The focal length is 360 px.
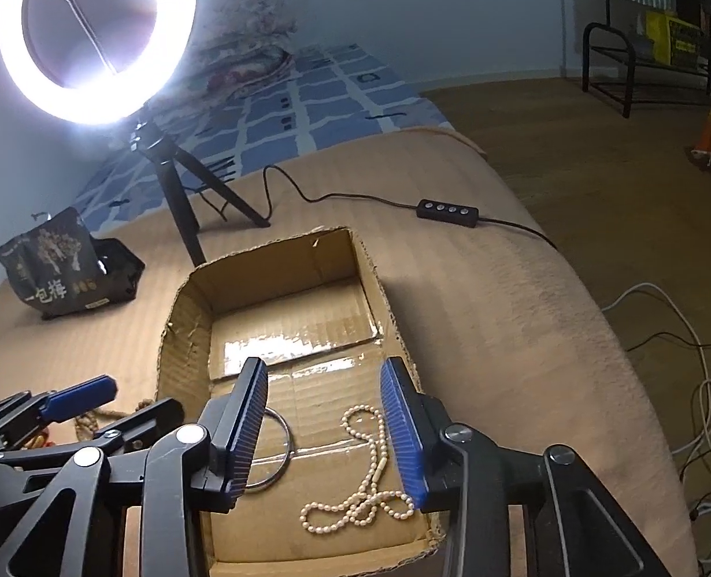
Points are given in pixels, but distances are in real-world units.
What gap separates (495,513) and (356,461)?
0.623ft

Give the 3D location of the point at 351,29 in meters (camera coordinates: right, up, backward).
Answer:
(0.009, 1.114, -1.238)

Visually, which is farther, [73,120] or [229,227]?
[229,227]

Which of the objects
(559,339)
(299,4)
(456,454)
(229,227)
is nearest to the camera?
(456,454)

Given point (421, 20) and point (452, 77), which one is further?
point (452, 77)

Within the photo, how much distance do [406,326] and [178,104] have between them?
1061 millimetres

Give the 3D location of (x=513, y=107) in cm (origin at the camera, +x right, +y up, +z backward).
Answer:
(69.3, 76.2, -127.5)

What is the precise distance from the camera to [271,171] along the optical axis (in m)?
0.546

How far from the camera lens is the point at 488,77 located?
4.850 feet

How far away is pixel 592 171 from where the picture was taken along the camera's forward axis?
90.8cm

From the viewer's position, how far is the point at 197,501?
0.064 m

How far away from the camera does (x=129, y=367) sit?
0.327 metres

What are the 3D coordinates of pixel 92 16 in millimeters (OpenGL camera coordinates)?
(-243, 259, -189)

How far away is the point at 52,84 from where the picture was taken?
0.226 meters

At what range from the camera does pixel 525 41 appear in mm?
1333

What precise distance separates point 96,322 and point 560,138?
1422 millimetres

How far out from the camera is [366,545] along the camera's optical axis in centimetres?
18.7

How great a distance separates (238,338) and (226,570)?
0.683ft

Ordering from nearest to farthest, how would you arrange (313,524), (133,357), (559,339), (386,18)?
1. (313,524)
2. (559,339)
3. (133,357)
4. (386,18)

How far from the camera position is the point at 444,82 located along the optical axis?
1487 mm

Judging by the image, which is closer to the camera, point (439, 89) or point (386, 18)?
point (386, 18)

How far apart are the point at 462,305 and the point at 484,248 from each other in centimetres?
7.7

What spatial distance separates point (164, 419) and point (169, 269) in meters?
0.330
